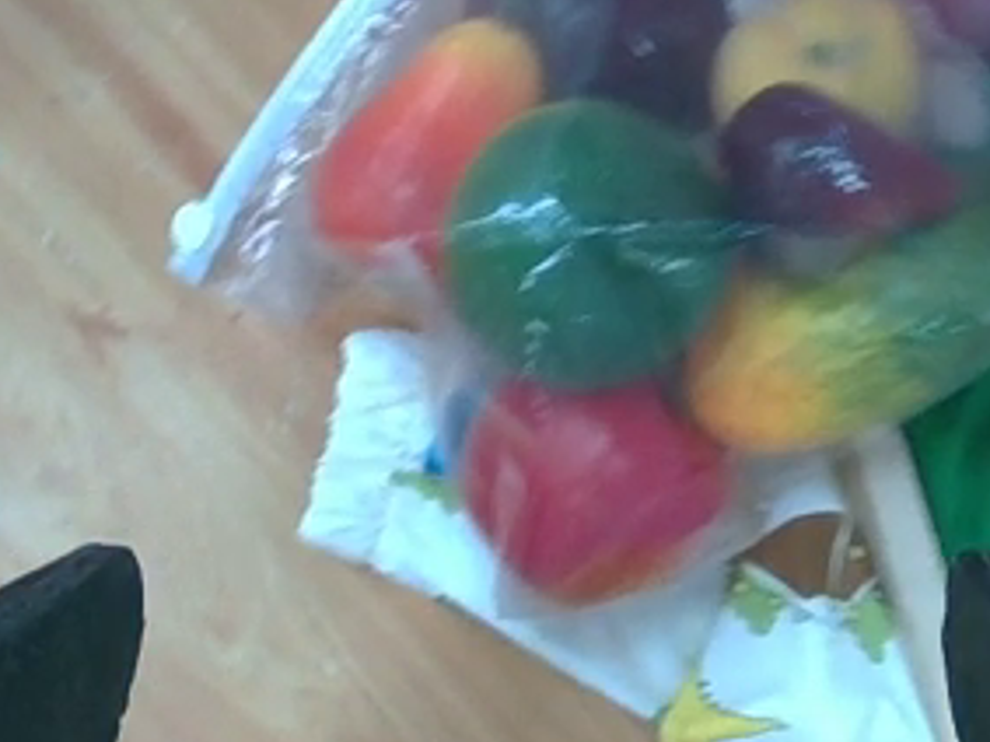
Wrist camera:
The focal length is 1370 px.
(1) I need the width of the red apple @ (592,488). Use a full sentence.
Solution: In reality, the red apple @ (592,488) is 7.2 centimetres wide.
(2) How far into the scene is the yellow fruit @ (841,33), counting from the camera? Use a full sentence.
Solution: Relative to the camera, the yellow fruit @ (841,33) sits at a depth of 39.8 centimetres.
(3) Tell me how far it is between the red apple @ (592,488) and the yellow fruit @ (841,33). Use a full sentence.
Solution: A string stretched from the red apple @ (592,488) to the yellow fruit @ (841,33) would measure 15.3 centimetres.
